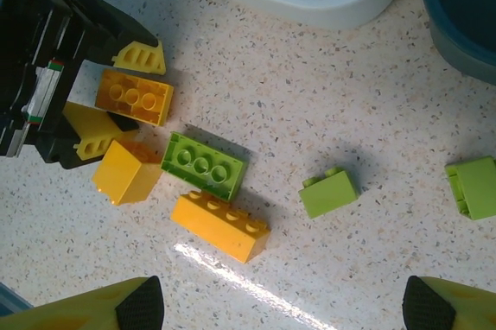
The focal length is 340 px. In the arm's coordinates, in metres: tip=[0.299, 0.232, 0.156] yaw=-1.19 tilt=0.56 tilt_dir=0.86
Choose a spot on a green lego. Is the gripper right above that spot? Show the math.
Green lego: at (480, 195)
Spot straight below the gripper: (341, 225)
Gap right in the picture ≈ 0.079 m
Gap up in the picture ≈ 0.021 m
Picture right, in the arm's axes = (cos(yaw), sin(yaw)) = (cos(-1.19), sin(-1.19)) = (0.372, -0.928)
Picture up, in the arm's axes = (-sin(yaw), cos(yaw)) = (0.928, 0.372)
Move = gap right × picture right + gap up × picture up = 0.079 × (0.372, -0.928) + 0.021 × (0.928, 0.372) = (0.049, -0.066) m
Goal = tip + move = (0.299, 0.232) + (0.049, -0.066) = (0.348, 0.166) m
Distance to move = √(0.049² + (-0.066)²) = 0.082 m
Lined up (within 0.02 m)? 0.082 ≥ 0.02, so no
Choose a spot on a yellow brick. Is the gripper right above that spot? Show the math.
Yellow brick: at (225, 227)
Spot straight below the gripper: (341, 225)
Gap right in the picture ≈ -0.072 m
Gap up in the picture ≈ 0.001 m
Picture right, in the arm's axes = (cos(yaw), sin(yaw)) = (cos(-1.19), sin(-1.19)) = (0.372, -0.928)
Picture up, in the arm's axes = (-sin(yaw), cos(yaw)) = (0.928, 0.372)
Move = gap right × picture right + gap up × picture up = -0.072 × (0.372, -0.928) + 0.001 × (0.928, 0.372) = (-0.026, 0.067) m
Goal = tip + move = (0.299, 0.232) + (-0.026, 0.067) = (0.273, 0.299) m
Distance to move = √((-0.026)² + 0.067²) = 0.072 m
Lined up (within 0.02 m)? 0.072 ≥ 0.02, so no
